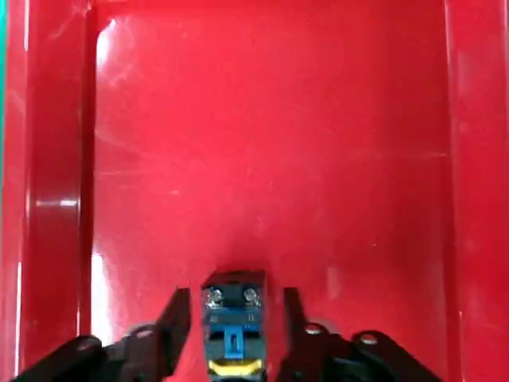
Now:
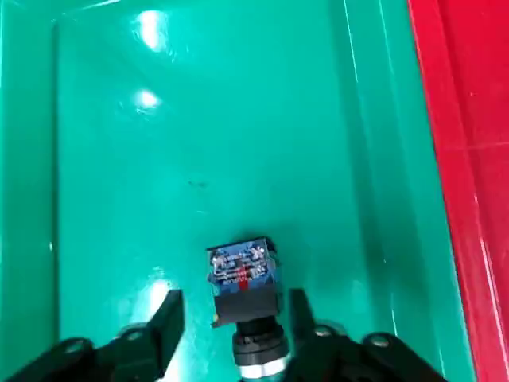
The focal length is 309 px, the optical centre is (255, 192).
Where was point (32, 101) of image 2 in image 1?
out of view
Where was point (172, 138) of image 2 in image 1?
out of view
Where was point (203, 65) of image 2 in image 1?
out of view
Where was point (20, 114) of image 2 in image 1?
out of view
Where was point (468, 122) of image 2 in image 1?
[90, 209]
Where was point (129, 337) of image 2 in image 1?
on the gripper
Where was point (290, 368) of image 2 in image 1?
on the gripper
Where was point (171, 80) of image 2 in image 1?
out of view
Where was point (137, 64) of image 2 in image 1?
out of view
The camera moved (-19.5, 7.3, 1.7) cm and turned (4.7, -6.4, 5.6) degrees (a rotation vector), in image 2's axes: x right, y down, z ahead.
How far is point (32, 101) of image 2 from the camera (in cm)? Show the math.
Same point in image 1: out of view, so can't triangulate
Depth ≈ 21.6 cm
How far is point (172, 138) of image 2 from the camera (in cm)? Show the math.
Same point in image 1: out of view, so can't triangulate
Depth ≈ 20.7 cm
